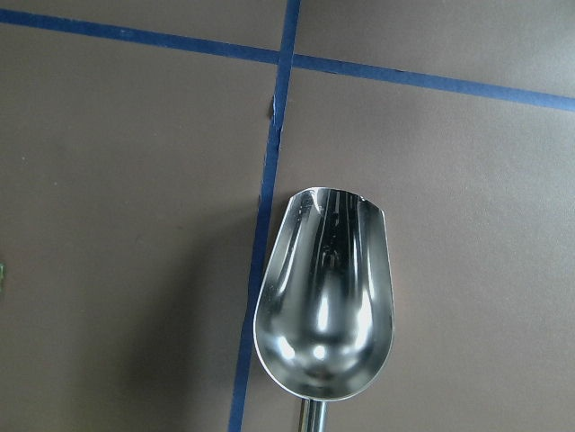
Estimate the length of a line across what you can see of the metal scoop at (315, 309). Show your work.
Actual size ≈ 10.0 cm
Edge pixels: (255, 309), (393, 309)
Size in the image = 393 − 255 = 138 px
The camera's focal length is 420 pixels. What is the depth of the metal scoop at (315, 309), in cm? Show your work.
Distance = focal length × actual size ÷ size in the image = 420 × 10.0 ÷ 138 = 30.4 cm
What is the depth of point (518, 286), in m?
0.330
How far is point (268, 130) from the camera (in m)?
0.315
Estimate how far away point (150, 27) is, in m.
0.308
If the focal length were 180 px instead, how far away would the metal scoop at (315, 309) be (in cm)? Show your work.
Distance = focal length × actual size ÷ size in the image = 180 × 10.0 ÷ 138 = 13.0 cm
